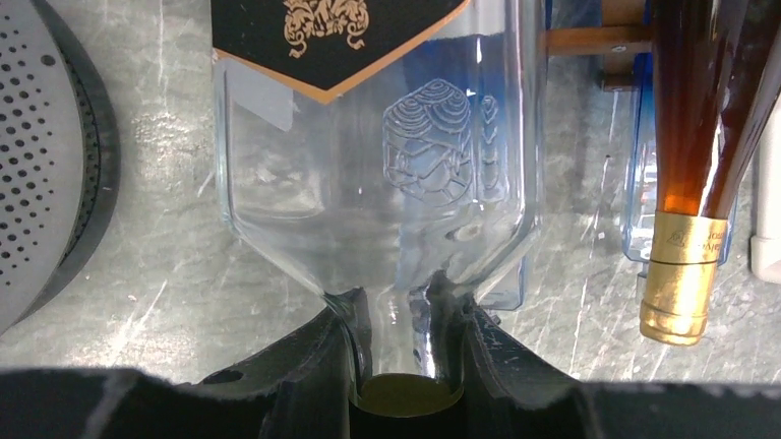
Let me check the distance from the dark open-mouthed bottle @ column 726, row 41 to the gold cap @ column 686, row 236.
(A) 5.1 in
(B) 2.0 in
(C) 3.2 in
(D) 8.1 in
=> (C)
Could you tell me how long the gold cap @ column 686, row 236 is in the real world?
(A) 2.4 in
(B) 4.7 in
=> (A)
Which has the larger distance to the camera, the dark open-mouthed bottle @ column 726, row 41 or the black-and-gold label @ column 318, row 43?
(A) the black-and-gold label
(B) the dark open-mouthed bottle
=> (B)
